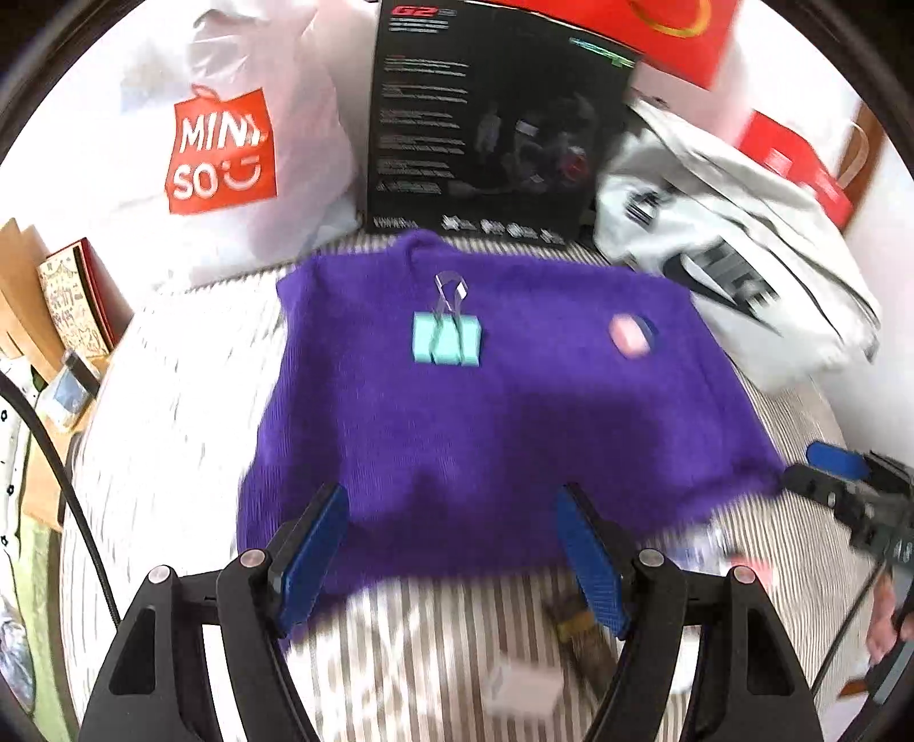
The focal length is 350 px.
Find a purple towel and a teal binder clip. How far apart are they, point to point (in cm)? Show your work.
Purple towel: at (452, 462), depth ≈ 19.1 cm
Teal binder clip: at (445, 336), depth ≈ 22.2 cm
Offset in the image plane ≈ 7.5 cm
Depth offset = 22.2 - 19.1 = 3.1 cm
Distance = √(offset in the image plane² + depth offset²) = √(7.5² + 3.1²) = 8.1 cm
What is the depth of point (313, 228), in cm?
25.6
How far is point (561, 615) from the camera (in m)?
0.148
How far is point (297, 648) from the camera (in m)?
0.128
